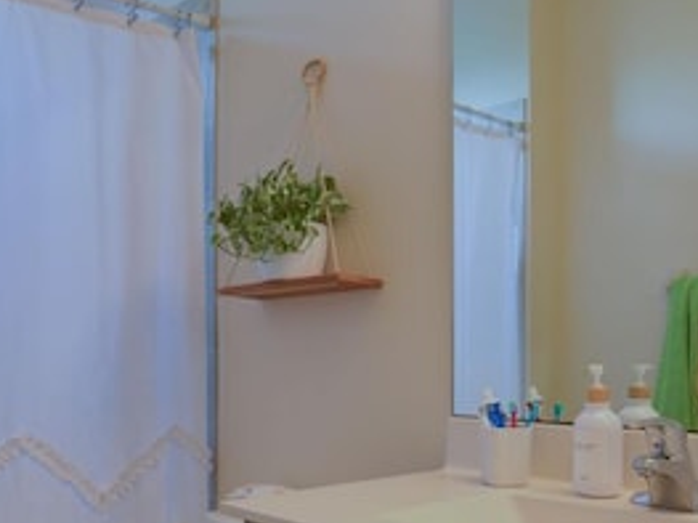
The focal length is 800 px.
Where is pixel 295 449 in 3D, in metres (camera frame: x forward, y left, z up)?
(1.87, 0.13, -0.46)

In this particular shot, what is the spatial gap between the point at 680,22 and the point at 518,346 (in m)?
0.56

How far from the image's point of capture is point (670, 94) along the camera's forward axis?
1331mm

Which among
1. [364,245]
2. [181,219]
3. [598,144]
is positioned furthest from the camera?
[181,219]

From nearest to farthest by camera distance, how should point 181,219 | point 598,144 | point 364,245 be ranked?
point 598,144, point 364,245, point 181,219

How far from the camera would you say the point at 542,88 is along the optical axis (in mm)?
1475

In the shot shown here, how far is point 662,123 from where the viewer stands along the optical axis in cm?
134

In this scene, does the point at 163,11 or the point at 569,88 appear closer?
the point at 569,88

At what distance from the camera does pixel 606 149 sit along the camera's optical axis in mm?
1393

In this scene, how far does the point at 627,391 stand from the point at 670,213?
0.93 ft

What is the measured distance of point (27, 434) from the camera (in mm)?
1796

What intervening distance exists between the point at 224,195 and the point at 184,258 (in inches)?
8.1

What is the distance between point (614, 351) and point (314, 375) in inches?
29.0

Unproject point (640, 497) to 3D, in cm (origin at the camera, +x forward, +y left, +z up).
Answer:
(116, -42, -35)

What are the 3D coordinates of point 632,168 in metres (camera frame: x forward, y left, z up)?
(1.36, -0.45, 0.14)

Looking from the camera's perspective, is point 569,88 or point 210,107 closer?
point 569,88

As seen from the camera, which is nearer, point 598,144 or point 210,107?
point 598,144

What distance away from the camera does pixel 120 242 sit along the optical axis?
2008 millimetres

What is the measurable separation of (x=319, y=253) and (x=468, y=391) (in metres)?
0.45

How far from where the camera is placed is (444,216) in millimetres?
1600

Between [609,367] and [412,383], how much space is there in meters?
0.42

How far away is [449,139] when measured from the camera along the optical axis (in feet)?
5.26

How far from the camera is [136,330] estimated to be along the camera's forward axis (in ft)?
6.59
